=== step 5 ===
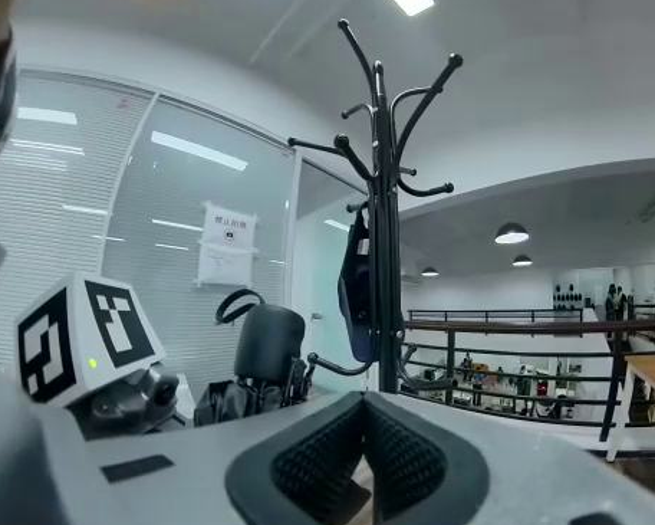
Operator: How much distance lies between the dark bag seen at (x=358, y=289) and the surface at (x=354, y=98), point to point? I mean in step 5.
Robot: 262 centimetres
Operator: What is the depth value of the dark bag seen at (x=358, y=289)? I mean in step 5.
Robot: 39 centimetres
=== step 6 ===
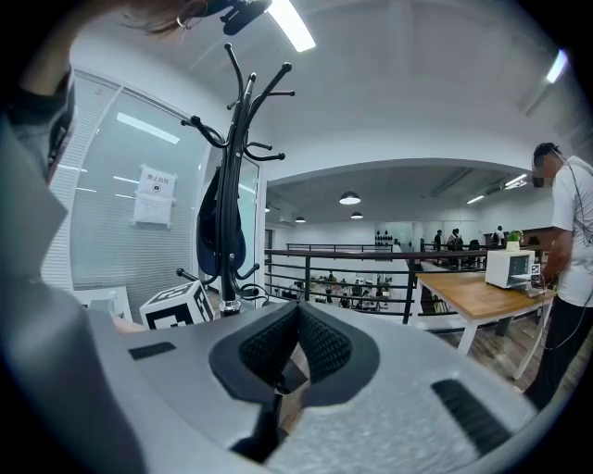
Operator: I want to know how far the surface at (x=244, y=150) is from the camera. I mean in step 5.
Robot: 145 centimetres
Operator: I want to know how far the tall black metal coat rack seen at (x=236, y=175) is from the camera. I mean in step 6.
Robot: 30 centimetres
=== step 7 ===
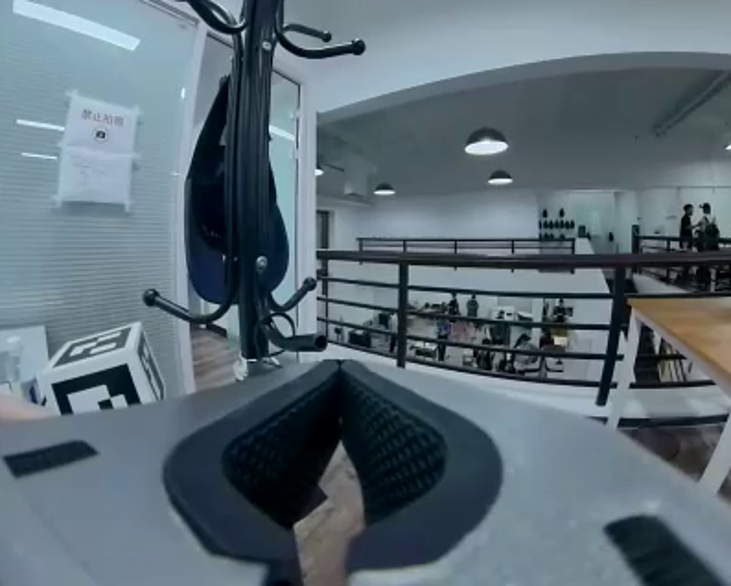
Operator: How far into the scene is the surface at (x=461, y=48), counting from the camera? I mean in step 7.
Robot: 134 centimetres
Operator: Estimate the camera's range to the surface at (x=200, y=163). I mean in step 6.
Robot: 122 centimetres
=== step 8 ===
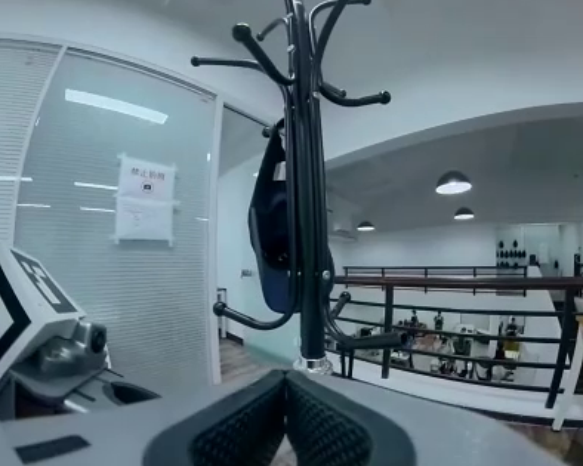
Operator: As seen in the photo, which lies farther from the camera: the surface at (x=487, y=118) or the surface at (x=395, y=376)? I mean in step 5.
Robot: the surface at (x=487, y=118)
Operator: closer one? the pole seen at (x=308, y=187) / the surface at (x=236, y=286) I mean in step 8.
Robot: the pole seen at (x=308, y=187)
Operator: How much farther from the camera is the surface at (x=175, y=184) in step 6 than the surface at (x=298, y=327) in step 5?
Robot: 87 centimetres
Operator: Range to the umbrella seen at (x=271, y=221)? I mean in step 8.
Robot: 33 centimetres
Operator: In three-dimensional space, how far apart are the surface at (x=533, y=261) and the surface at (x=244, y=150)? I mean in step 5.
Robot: 605 centimetres
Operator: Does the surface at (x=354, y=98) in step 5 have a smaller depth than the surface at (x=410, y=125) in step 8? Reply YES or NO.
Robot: NO
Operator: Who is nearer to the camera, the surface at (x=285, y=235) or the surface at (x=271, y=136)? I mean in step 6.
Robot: the surface at (x=271, y=136)
